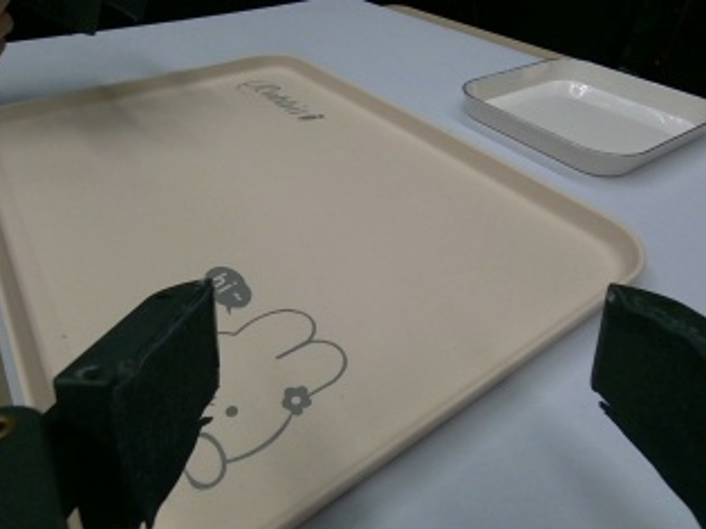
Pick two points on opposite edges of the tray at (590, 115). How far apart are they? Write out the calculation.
True size ≈ 15.7 cm
Edges: (473, 80), (678, 146)
Size in the image = √((678 − 473)² + (146 − 80)²) = 215 px
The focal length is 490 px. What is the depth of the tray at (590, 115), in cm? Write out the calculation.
Depth = focal length × true size / size in the image = 490 × 15.7 / 215 = 35.8 cm
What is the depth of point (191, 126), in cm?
36.1
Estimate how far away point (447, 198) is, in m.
0.290
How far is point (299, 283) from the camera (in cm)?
23.3
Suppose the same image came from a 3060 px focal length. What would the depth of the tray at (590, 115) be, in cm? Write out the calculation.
Depth = focal length × true size / size in the image = 3060 × 15.7 / 215 = 223.5 cm
